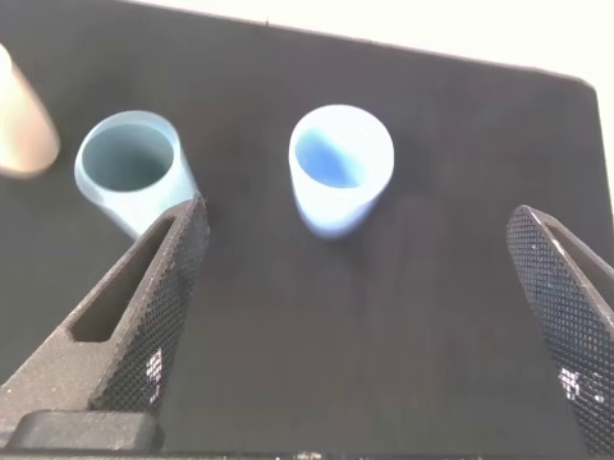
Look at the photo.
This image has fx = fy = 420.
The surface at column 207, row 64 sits 47 cm from the camera.
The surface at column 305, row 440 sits 33 cm from the camera.
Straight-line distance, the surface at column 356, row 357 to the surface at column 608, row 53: 50 cm.
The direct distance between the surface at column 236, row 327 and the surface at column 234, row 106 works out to 23 cm.
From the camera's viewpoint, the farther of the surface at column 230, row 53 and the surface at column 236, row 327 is the surface at column 230, row 53.
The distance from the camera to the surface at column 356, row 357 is 36 cm.
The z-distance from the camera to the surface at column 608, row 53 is 50 cm.
